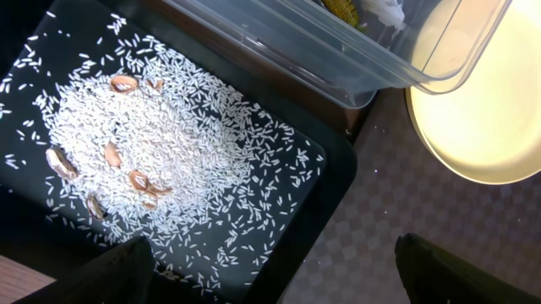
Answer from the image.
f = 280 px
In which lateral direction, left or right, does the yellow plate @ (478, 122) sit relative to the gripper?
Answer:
right
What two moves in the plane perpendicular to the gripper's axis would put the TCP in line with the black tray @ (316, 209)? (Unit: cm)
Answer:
3.8cm right and 7.5cm down
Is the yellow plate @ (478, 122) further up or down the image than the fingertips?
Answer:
up
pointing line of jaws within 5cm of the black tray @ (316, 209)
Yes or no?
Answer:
no
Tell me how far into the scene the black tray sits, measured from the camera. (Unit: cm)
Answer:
23.4cm
